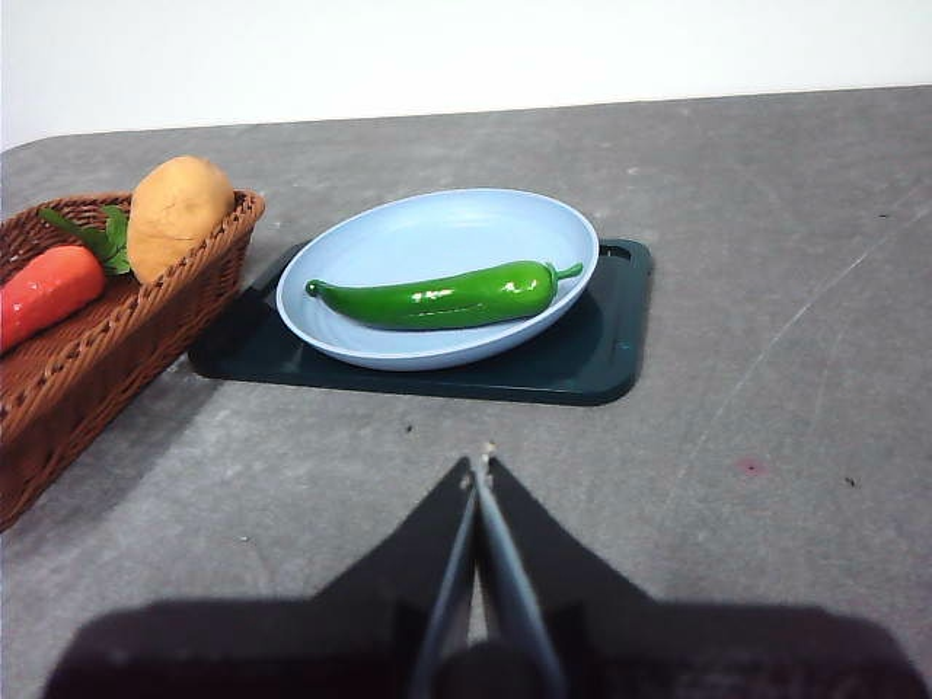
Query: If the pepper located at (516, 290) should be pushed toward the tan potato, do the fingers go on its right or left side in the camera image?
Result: right
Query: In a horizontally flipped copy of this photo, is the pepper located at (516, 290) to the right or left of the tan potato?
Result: left
